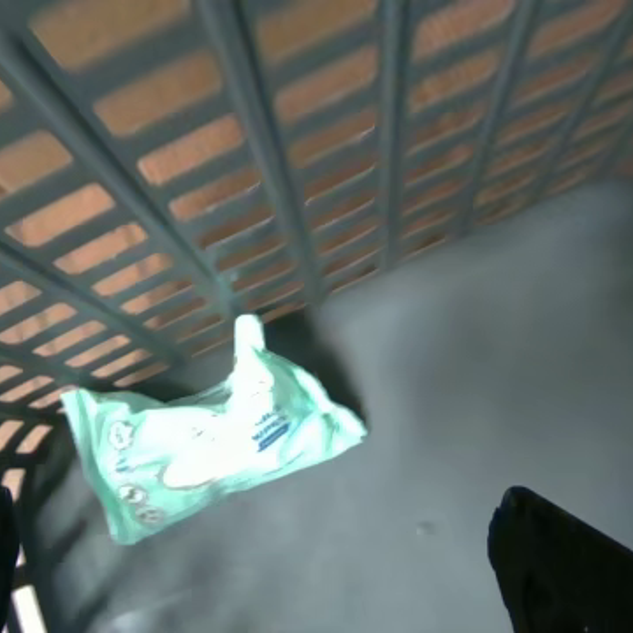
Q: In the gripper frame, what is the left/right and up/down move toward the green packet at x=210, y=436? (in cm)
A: 1.8 cm to the left / 8.1 cm down
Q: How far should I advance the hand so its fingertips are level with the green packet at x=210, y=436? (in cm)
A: 12.6 cm
